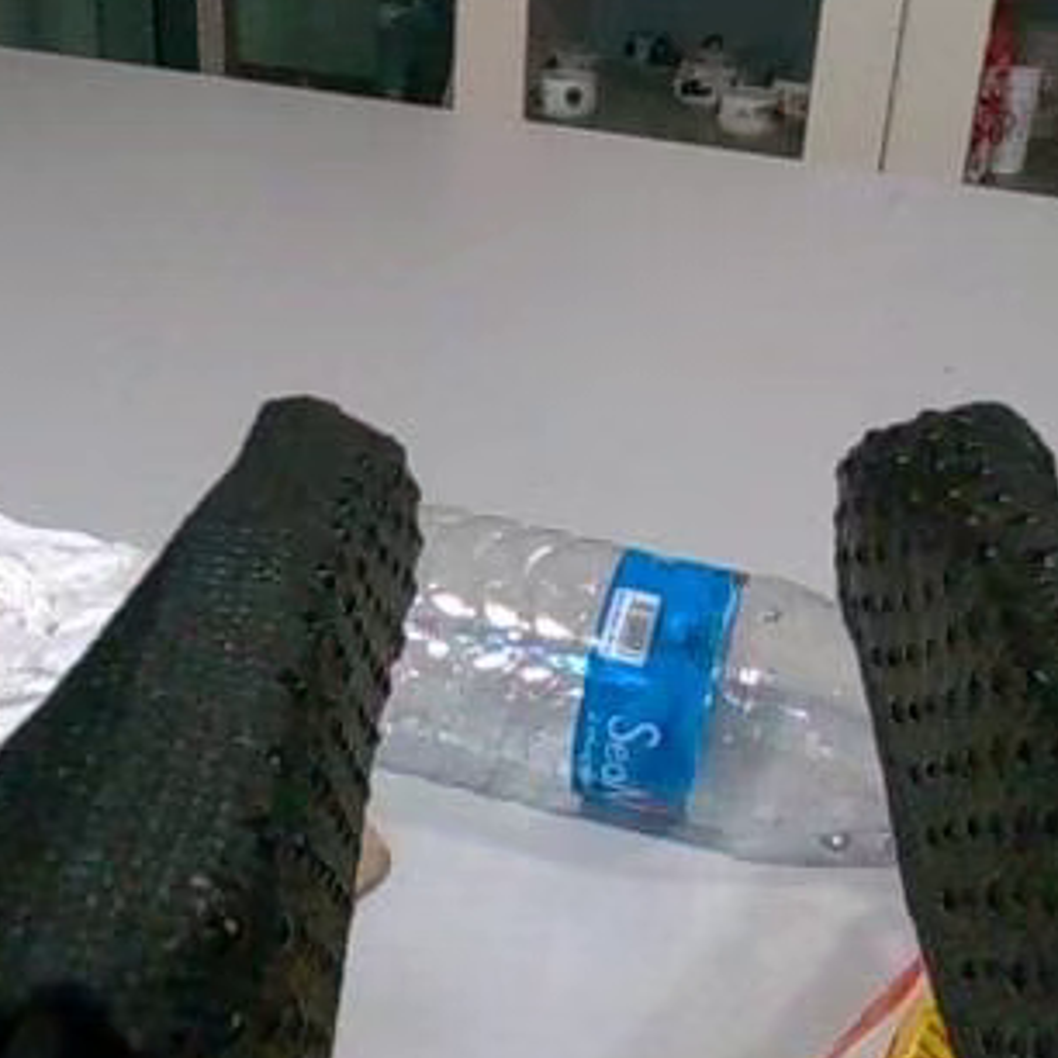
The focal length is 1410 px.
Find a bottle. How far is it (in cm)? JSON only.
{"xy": [586, 675], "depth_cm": 26.1}
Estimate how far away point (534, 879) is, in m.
0.250
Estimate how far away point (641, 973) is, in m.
0.232
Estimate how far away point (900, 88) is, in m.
1.028
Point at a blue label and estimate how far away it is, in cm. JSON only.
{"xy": [672, 606], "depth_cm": 26.5}
